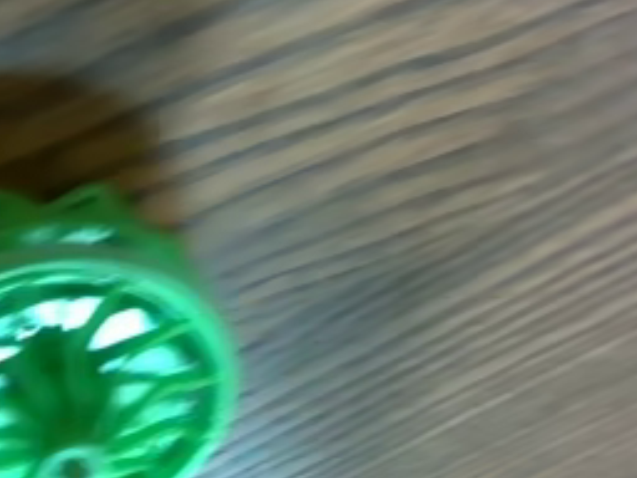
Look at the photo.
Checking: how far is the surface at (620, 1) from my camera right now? 0.142m
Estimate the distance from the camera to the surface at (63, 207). 0.113m
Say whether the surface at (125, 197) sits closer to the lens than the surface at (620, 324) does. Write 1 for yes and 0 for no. 1
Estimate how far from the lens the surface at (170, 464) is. 0.121m
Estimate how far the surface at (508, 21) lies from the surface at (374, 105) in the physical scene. 0.024m
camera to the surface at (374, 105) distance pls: 0.133m
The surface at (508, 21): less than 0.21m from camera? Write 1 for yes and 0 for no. 1
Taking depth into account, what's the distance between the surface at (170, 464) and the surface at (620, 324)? 0.104m
